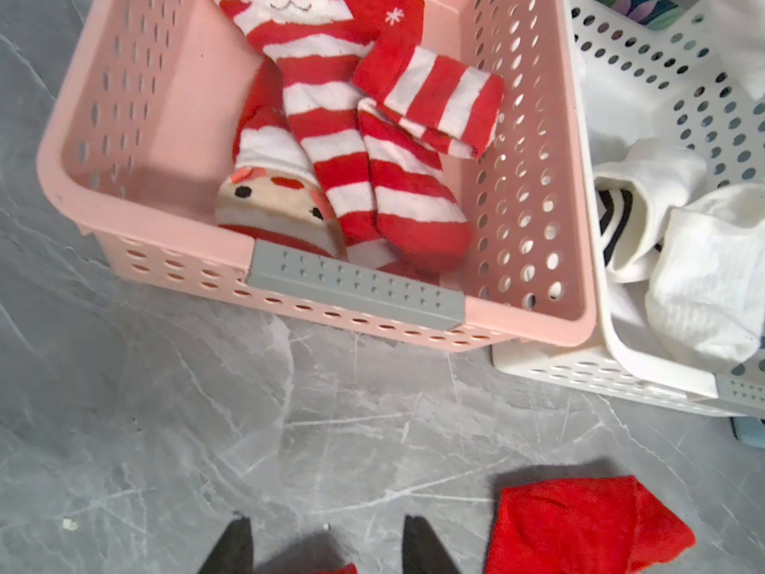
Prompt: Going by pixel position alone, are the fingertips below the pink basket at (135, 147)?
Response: Yes

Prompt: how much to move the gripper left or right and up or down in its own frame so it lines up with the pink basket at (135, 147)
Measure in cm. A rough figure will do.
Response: 9 centimeters left, 6 centimeters up

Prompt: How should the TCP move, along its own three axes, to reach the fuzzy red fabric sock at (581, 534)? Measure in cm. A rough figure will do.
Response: 13 centimeters right, 11 centimeters down, 8 centimeters forward

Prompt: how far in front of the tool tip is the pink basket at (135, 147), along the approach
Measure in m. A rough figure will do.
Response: 0.14 meters

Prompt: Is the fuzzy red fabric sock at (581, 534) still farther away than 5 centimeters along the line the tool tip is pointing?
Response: Yes

